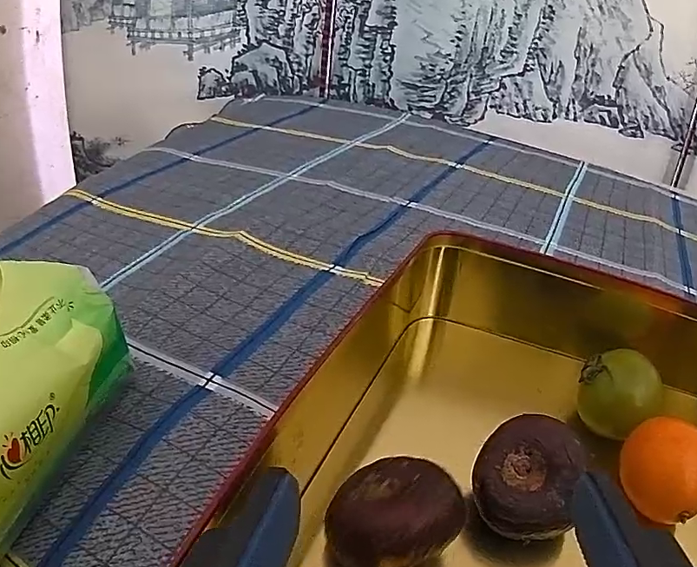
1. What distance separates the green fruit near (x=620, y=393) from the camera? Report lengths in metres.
Approximately 0.177 m
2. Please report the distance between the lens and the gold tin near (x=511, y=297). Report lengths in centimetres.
Approximately 23.2 cm
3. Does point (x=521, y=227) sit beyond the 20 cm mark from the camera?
Yep
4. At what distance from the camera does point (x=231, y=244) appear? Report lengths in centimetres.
Approximately 31.4 cm
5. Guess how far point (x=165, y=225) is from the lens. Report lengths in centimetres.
Approximately 33.6 cm
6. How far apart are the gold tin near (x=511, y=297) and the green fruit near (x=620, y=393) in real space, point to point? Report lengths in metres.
Approximately 0.071 m
